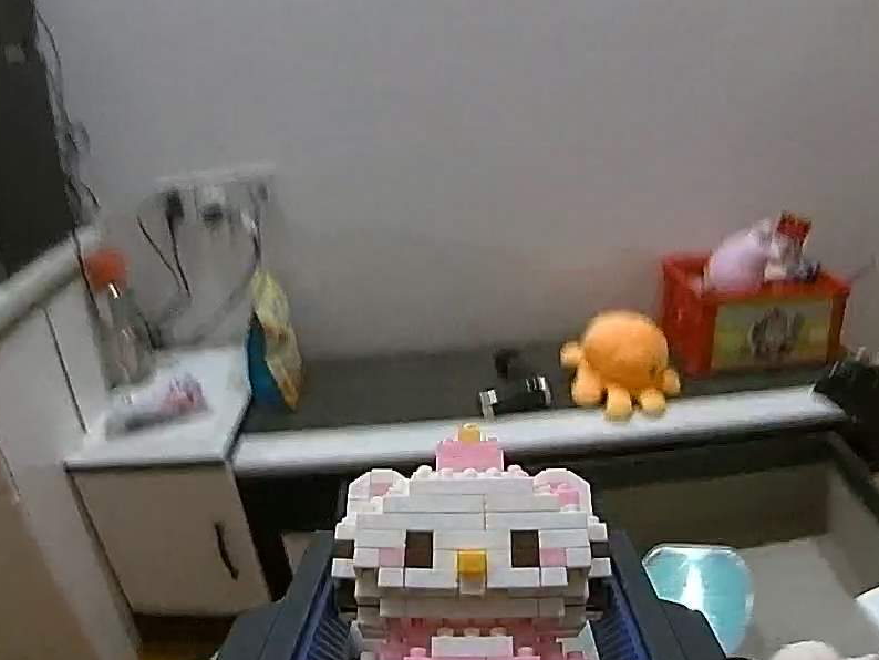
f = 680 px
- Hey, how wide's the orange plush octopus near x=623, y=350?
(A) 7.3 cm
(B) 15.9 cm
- (B)
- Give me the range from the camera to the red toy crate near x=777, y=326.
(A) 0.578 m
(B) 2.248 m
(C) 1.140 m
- (C)
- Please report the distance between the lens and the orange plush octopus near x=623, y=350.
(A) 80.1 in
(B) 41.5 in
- (B)
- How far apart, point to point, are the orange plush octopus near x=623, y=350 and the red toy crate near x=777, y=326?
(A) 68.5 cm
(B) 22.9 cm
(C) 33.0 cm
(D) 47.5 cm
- (C)
